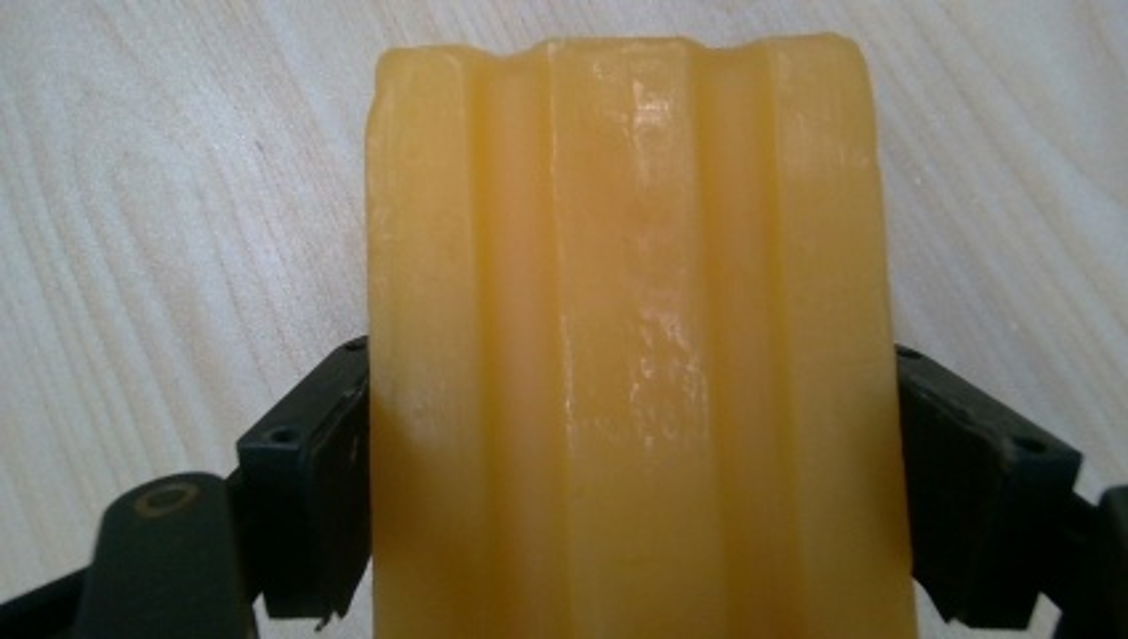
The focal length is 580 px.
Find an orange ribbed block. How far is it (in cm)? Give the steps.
Location: (626, 350)
Edges: (371, 347), (890, 334)
Size in pixels = sqrt((890 - 371)**2 + (347 - 334)**2) = 519 px
True size ~ 6.5 cm
Depth = focal length * true size / size in pixels = 580 * 6.5 / 519 = 7.3 cm
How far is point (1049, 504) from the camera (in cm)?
6.2
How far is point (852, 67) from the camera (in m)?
0.08
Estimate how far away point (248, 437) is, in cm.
6.5
